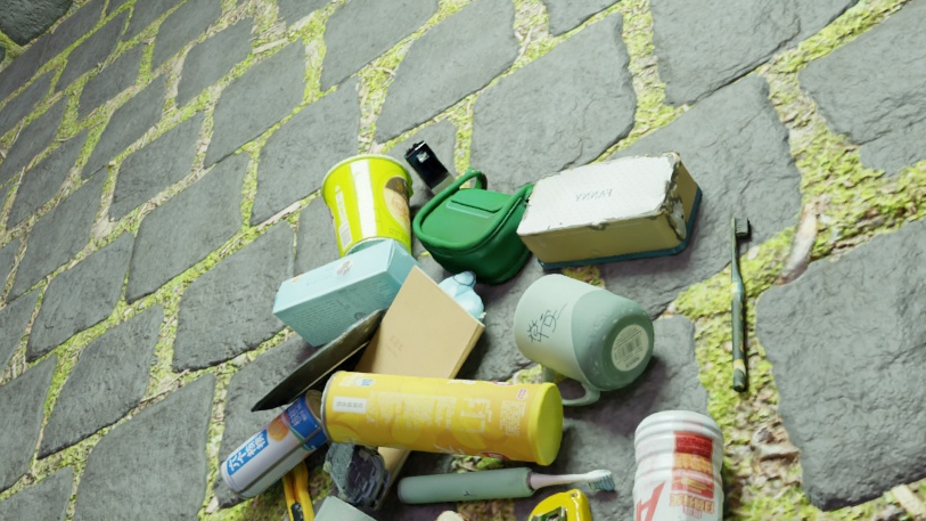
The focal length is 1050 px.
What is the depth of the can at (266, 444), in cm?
110.0
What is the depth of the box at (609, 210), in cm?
102.5
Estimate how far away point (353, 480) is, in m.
1.001
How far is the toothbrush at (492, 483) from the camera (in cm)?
92.6
